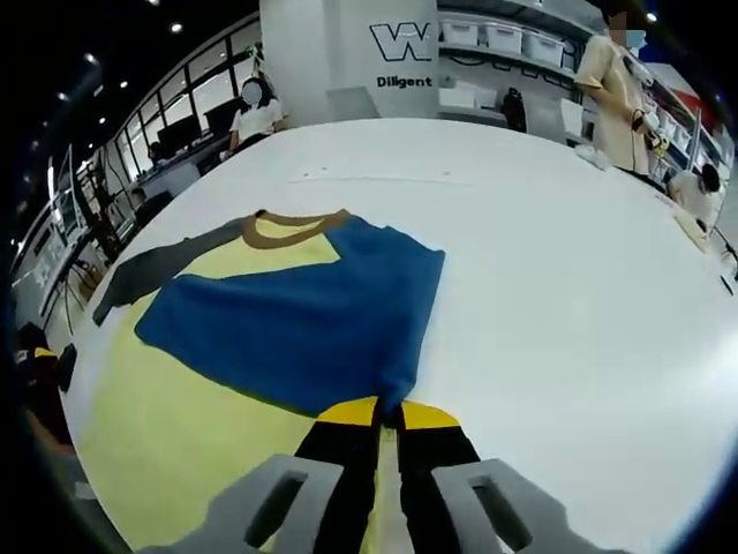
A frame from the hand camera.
Query: closer one? point <220, 196> / point <549, 286>
Result: Point <549, 286>, it seems.
Query: How far is point <249, 321> from where the picture was taken? Roughly is fine.
Result: Estimated at 0.16 m.
Query: Which is the more faraway one, point <216, 386> or point <397, 155>?
Result: I'd go with point <397, 155>.
Query: Depth of point <366, 107> from the viewer? Roughly is fine.
Result: 1.53 m, roughly.
Query: Find the distance between point <401, 121> and the camera. Roughly is fine.
Result: Roughly 0.67 m.
